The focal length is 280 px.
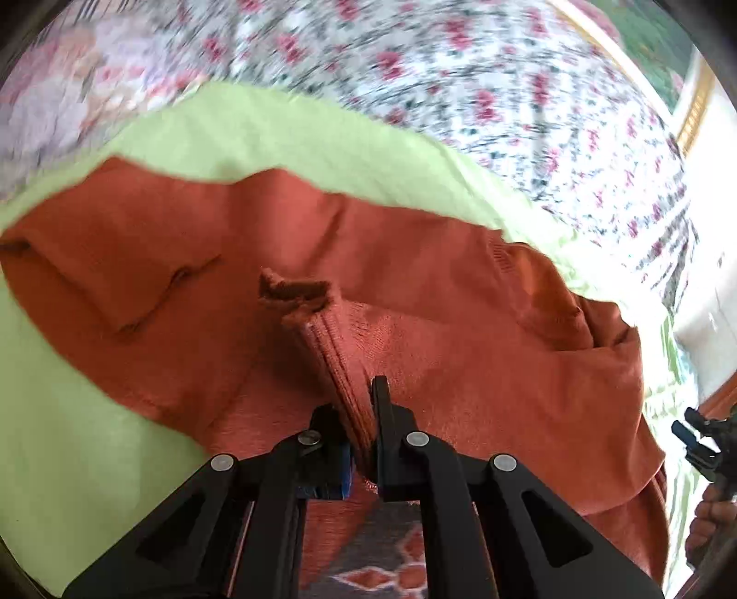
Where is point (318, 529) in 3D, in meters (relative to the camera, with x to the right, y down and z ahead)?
(-0.019, 0.093, 0.095)

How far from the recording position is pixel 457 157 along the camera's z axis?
0.334 m

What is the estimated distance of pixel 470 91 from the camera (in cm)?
27.9

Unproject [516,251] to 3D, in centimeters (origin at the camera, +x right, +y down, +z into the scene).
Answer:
(15.6, -6.1, 25.9)

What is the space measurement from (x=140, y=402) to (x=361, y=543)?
12.2 centimetres

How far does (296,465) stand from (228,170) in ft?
0.812

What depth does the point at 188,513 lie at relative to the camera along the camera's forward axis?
0.157 ft

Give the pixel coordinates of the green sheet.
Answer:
(69, 437)

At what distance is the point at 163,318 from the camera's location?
4.88 inches

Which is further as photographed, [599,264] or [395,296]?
[599,264]

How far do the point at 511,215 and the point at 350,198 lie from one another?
0.239 meters

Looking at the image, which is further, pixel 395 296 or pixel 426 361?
pixel 395 296

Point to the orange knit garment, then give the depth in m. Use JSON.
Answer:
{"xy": [414, 276], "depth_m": 0.207}

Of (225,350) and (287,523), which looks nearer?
(287,523)

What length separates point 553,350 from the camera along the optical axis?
23.1cm

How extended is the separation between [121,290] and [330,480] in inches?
5.76

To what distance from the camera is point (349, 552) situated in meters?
0.092

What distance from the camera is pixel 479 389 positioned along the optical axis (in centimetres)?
16.6

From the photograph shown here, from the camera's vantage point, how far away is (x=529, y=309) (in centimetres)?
24.3
